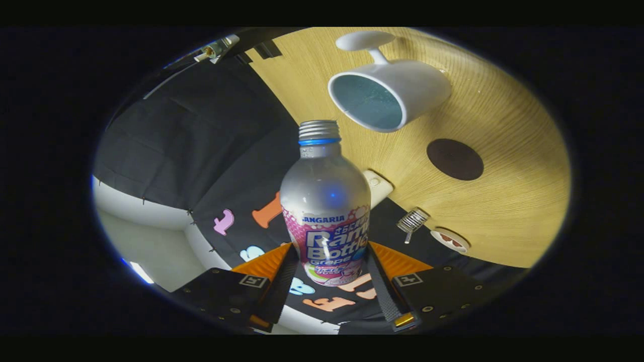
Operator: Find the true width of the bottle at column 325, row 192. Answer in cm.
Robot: 5.6 cm
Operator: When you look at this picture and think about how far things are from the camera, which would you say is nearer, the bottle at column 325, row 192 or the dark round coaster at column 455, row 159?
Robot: The bottle
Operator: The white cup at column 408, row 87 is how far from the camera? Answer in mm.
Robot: 70 mm
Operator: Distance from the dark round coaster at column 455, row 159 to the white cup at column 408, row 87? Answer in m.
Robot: 0.132 m
